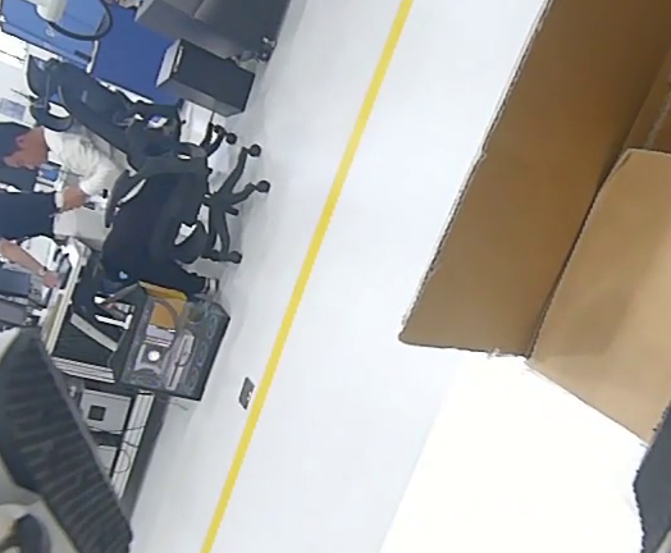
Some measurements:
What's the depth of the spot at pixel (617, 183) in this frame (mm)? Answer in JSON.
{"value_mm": 296}
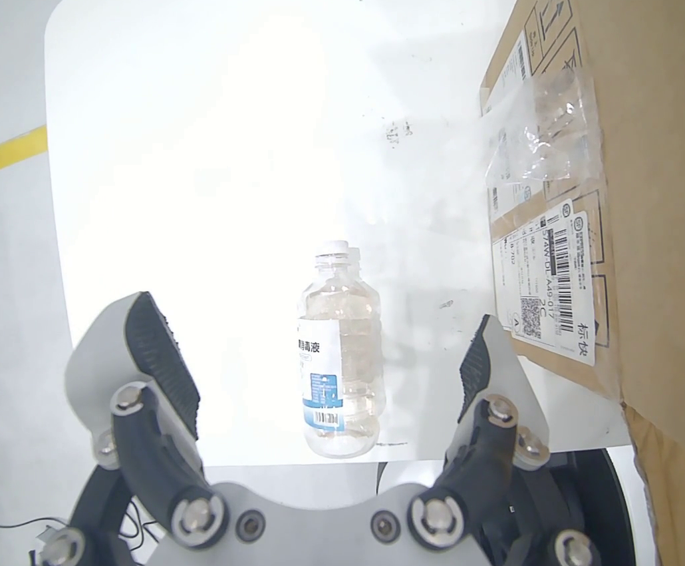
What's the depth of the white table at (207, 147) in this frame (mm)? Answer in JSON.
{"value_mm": 333}
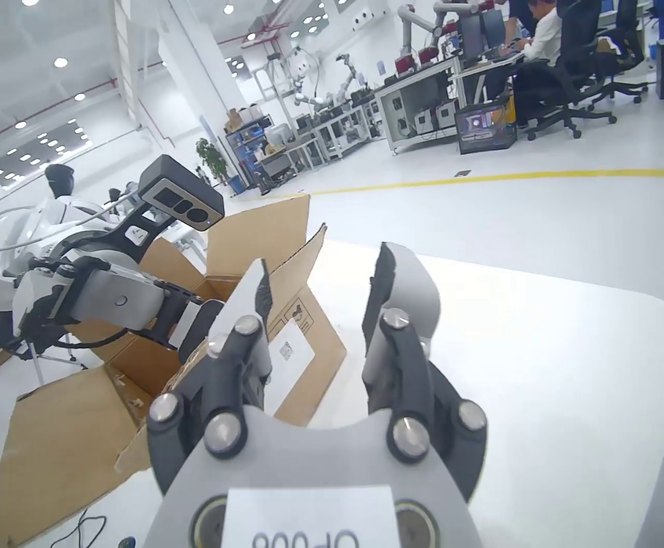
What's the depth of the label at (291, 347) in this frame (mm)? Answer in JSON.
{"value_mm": 307}
